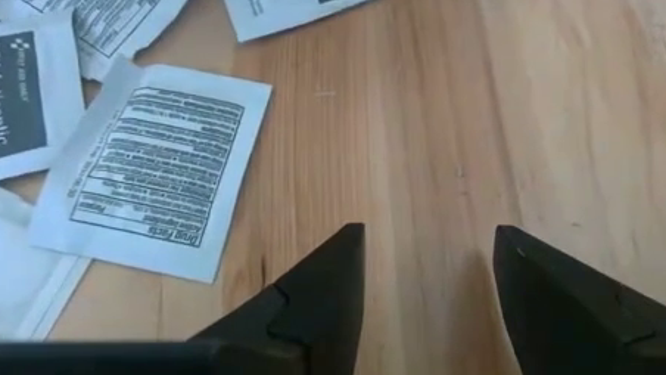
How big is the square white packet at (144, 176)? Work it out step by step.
True size ≈ 5.7 cm
Endpoints: (118, 263), (178, 68)
Apparent size = sqrt((178 - 118)^2 + (263 - 68)^2) = 204 px
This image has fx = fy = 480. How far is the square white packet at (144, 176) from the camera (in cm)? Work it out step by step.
Distance from the camera = focal length * true size / apparent size = 480 * 5.7 / 204 = 13.4 cm
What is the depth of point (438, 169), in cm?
12.8
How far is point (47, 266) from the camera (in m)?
0.120
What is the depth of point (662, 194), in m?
0.125
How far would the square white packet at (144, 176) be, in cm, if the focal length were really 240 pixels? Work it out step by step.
Distance from the camera = focal length * true size / apparent size = 240 * 5.7 / 204 = 6.7 cm
